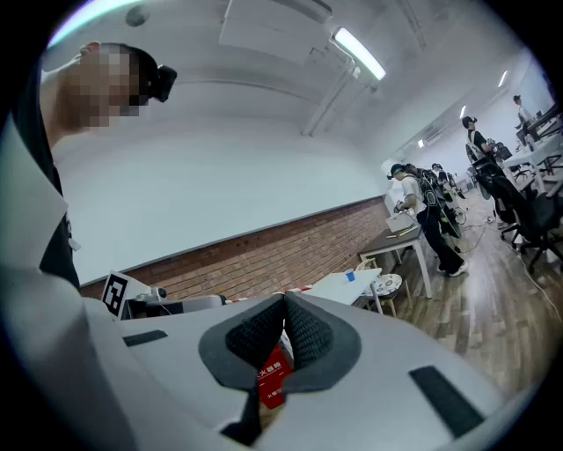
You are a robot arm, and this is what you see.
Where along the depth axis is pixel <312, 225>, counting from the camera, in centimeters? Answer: 159.6 centimeters
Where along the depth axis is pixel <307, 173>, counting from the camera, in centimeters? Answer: 169.3 centimeters
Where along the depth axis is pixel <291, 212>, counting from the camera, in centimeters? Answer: 136.4 centimeters
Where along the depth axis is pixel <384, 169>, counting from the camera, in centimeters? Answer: 271.3 centimeters
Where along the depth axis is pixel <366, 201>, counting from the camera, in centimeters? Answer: 235.8 centimeters
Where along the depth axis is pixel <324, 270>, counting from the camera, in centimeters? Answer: 143.0 centimeters
